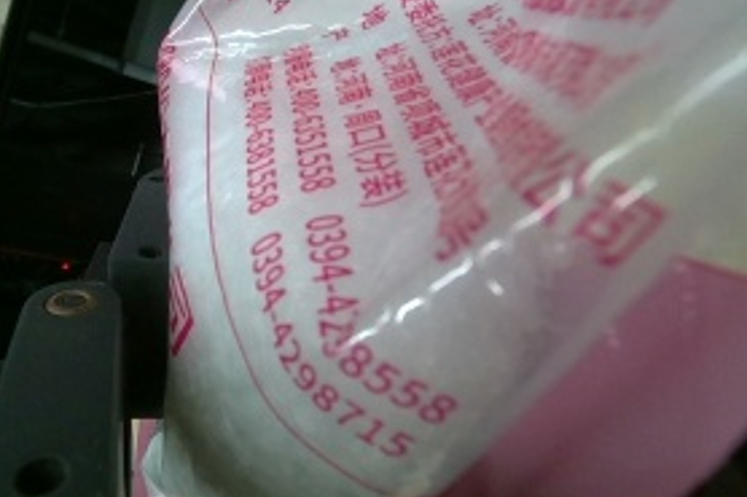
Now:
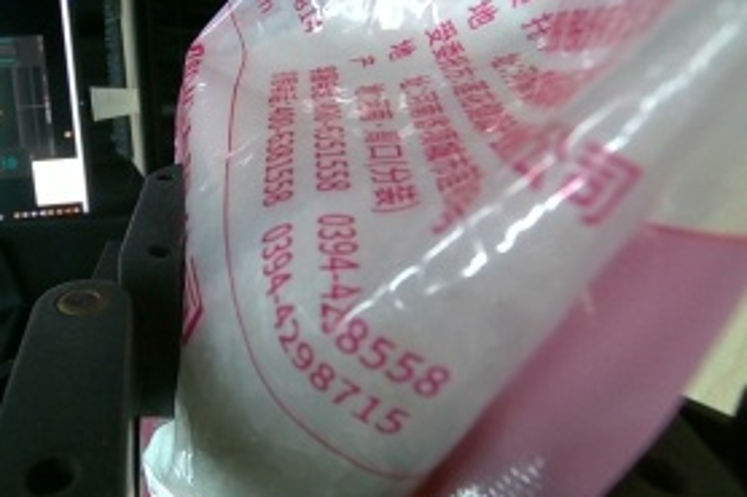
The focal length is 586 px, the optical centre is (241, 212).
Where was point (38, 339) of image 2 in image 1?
on the gripper
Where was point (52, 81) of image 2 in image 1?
out of view
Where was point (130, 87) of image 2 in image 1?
out of view
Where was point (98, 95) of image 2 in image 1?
out of view
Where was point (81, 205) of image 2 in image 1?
out of view
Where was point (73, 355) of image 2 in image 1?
on the gripper
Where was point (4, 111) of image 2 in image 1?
out of view
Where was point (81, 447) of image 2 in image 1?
on the gripper
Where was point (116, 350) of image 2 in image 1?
on the gripper
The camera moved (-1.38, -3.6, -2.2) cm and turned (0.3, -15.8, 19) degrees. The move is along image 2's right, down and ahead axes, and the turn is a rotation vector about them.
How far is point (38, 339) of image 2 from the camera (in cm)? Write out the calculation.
Match in image 1: it moves with the camera, so can't triangulate
Estimated depth ≈ 7.0 cm
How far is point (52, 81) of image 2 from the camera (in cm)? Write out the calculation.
Match in image 1: out of view, so can't triangulate
Estimated depth ≈ 180.0 cm
